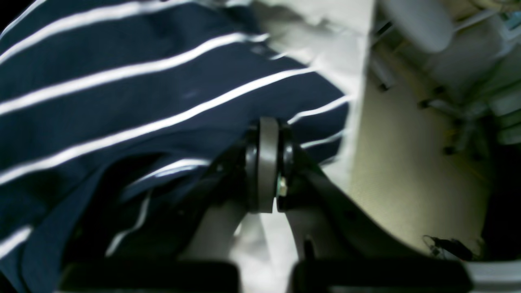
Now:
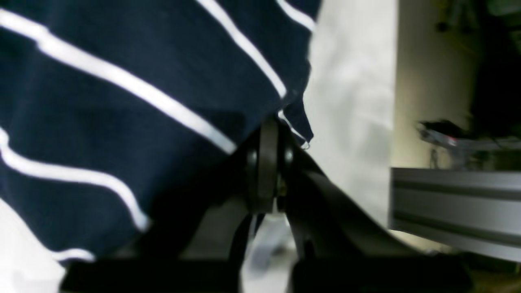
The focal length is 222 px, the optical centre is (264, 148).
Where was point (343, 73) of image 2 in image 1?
hidden
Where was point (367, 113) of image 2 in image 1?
hidden
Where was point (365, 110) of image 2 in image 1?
hidden
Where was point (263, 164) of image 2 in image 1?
moved
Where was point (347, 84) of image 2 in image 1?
hidden
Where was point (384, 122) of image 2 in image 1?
hidden
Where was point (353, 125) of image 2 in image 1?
hidden
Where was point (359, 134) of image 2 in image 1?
hidden
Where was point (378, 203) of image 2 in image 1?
hidden
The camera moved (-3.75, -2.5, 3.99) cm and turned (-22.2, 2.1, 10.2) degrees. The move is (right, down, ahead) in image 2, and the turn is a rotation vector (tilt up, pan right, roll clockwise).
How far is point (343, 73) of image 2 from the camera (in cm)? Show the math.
In image 1: hidden, so can't triangulate
Depth by eye ≈ 15.1 cm
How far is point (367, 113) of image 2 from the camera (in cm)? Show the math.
In image 1: hidden, so can't triangulate
Depth by eye ≈ 15.9 cm
